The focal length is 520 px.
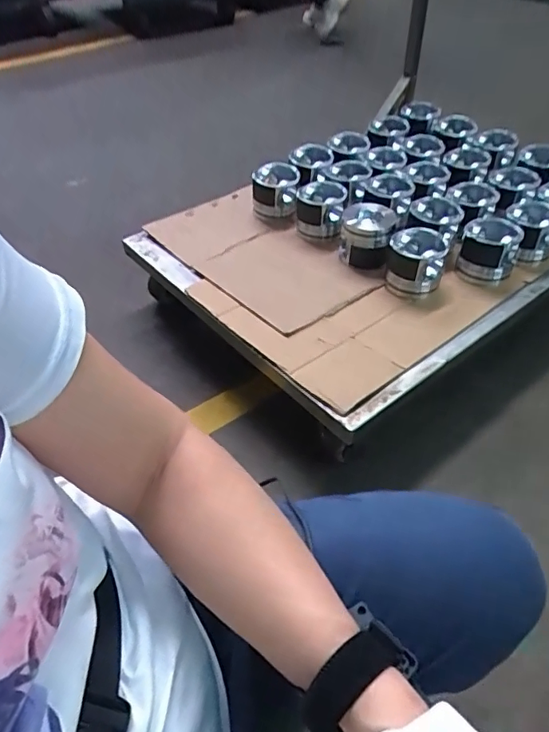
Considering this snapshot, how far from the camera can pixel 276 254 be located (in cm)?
108.3

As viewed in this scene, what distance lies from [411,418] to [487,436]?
0.511 feet

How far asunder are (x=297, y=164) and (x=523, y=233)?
504 millimetres

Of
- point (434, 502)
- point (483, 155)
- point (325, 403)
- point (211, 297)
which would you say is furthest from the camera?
point (483, 155)

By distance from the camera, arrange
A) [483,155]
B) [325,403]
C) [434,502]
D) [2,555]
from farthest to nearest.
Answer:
[483,155], [325,403], [434,502], [2,555]

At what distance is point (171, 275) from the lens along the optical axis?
1.06 m

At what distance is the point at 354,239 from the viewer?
3.460 feet

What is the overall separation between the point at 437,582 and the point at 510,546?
6.6 cm

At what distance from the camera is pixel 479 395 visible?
1.00 m

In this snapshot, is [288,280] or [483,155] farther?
[483,155]

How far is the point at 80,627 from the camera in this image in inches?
10.74

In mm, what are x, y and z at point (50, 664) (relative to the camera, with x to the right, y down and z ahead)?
(-110, 146, 252)

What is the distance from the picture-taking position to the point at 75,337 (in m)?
0.26

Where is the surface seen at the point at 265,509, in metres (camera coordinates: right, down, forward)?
(-0.006, 0.088, 0.316)

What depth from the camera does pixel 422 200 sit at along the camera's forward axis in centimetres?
110.5

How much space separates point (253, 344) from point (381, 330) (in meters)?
0.25

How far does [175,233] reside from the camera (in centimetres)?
118.6

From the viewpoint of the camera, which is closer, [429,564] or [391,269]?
[429,564]

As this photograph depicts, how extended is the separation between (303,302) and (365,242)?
17.5 cm

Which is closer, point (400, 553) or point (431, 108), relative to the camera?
point (400, 553)

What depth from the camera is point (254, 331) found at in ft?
3.11

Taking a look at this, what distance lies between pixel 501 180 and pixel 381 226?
0.42 metres

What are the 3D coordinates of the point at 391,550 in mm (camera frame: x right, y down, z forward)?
(93, 147, 409)
